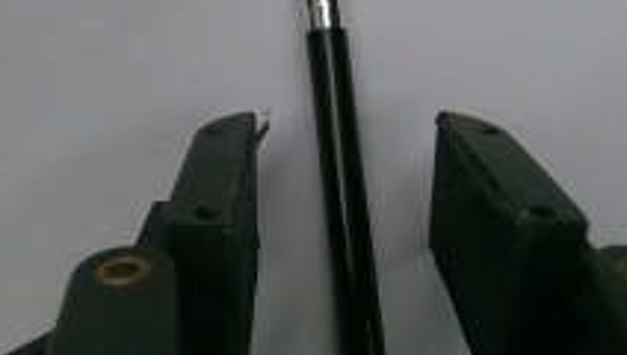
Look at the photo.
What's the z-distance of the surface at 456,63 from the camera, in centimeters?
12.0 centimeters, roughly.
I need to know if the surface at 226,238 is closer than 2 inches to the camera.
no
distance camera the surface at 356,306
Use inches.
It's 4.5 inches away.
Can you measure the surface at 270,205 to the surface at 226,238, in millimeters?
They're about 46 millimeters apart.
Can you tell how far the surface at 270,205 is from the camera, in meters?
0.117 meters, roughly.
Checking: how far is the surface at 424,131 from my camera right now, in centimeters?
About 11.9 centimeters from the camera.
